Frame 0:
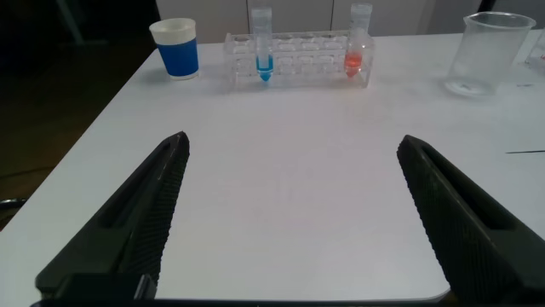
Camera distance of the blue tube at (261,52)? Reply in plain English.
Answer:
The depth at the blue tube at (261,52) is 0.430m.
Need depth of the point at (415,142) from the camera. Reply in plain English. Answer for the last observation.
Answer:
Seen from the camera, the point at (415,142) lies at a depth of 0.107m.
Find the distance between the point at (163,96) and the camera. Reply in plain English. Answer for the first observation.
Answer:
The z-distance from the camera to the point at (163,96) is 0.465m.
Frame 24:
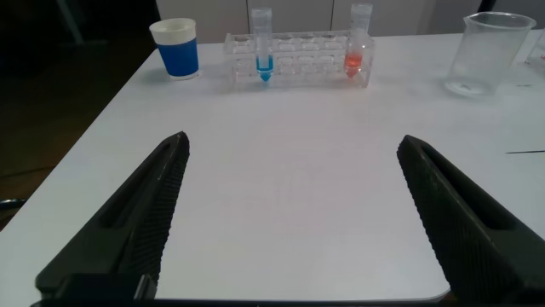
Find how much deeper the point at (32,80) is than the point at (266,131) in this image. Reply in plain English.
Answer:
Along the optical axis, the point at (32,80) is offset behind the point at (266,131) by 1.925m.
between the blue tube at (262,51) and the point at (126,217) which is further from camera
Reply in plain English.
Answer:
In terms of distance to the camera, between the blue tube at (262,51) and the point at (126,217) the larger belongs to the blue tube at (262,51).
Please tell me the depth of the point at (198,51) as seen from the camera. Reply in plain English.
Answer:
Looking through the camera, the point at (198,51) is about 0.611m away.
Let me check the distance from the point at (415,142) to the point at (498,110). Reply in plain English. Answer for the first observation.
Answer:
A string stretched from the point at (415,142) to the point at (498,110) would measure 0.406m.
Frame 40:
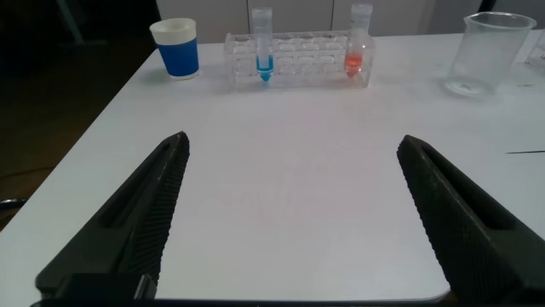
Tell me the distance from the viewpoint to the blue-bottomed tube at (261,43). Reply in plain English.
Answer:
Along the camera's viewing axis, the blue-bottomed tube at (261,43) is 0.429m out.
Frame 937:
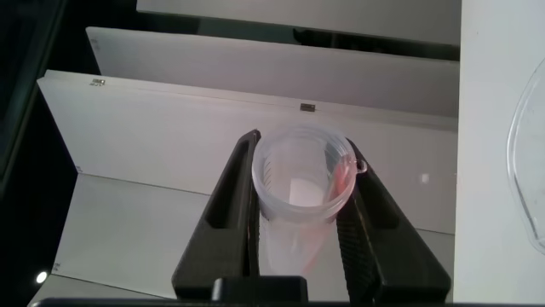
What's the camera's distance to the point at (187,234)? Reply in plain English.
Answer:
The distance between the camera and the point at (187,234) comes out to 1.016m.
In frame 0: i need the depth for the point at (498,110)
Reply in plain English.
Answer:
Measured from the camera, the point at (498,110) is 0.396m away.
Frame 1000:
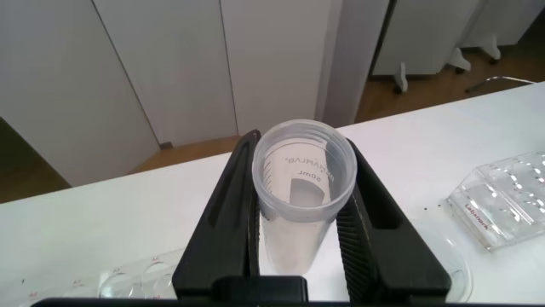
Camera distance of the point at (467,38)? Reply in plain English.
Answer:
Seen from the camera, the point at (467,38) lies at a depth of 1.771m.
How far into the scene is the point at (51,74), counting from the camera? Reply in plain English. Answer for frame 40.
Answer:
The distance from the camera to the point at (51,74) is 2.369m.
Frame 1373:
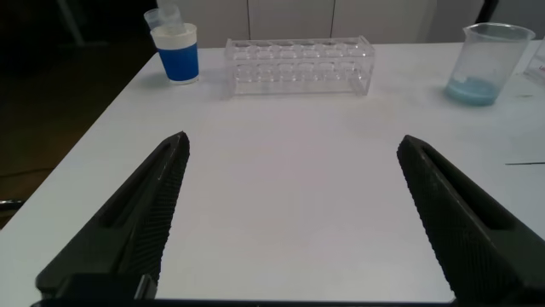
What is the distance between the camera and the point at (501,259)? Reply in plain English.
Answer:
Seen from the camera, the point at (501,259) lies at a depth of 0.065m.
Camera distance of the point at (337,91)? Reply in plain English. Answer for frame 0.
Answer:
The camera is separated from the point at (337,91) by 0.453m.
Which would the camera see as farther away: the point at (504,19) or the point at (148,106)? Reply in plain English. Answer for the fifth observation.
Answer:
Given the point at (504,19) and the point at (148,106), the farther one from the lens is the point at (504,19).
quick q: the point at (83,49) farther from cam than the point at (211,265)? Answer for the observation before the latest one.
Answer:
yes
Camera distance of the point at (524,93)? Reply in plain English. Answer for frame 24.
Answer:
The point at (524,93) sits 0.428m from the camera.
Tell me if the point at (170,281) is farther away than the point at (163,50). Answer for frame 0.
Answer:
no
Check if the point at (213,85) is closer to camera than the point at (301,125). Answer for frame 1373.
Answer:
no
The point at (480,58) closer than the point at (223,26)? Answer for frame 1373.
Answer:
yes
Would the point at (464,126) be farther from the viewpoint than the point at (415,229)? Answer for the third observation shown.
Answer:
yes
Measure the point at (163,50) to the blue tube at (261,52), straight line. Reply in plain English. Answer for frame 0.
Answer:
As the crow flies, the point at (163,50) to the blue tube at (261,52) is 0.176m.
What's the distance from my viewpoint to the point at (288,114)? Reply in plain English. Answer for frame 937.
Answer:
The distance from the camera to the point at (288,114) is 0.827m.
